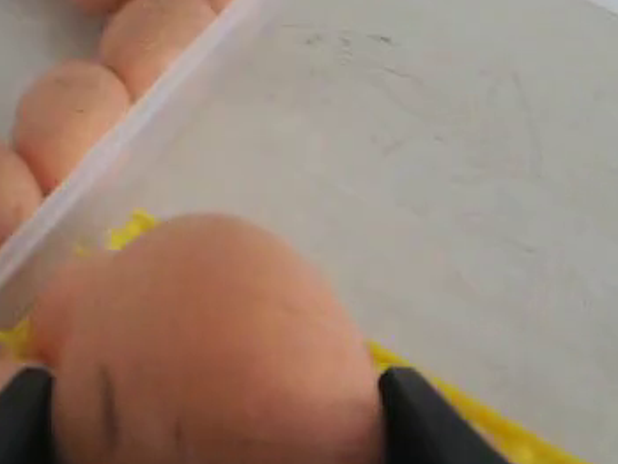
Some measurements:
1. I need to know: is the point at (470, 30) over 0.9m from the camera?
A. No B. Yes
A
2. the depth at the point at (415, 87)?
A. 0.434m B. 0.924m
A
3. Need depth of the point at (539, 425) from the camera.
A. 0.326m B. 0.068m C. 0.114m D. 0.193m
A
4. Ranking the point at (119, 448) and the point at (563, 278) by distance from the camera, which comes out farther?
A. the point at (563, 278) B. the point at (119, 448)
A
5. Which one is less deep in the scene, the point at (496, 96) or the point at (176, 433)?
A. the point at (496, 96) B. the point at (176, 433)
B
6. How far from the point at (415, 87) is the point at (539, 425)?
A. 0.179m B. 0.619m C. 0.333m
A
